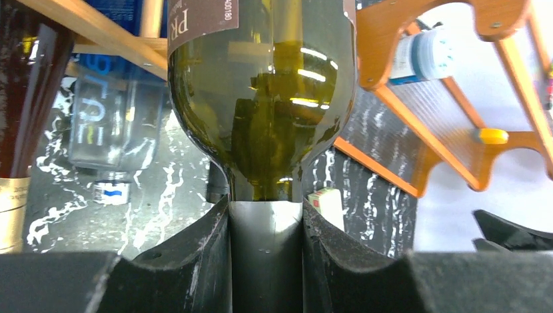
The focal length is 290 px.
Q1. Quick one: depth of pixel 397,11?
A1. 398 mm

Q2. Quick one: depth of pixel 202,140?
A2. 103 mm

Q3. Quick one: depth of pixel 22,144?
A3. 175 mm

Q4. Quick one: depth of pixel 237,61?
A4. 89 mm

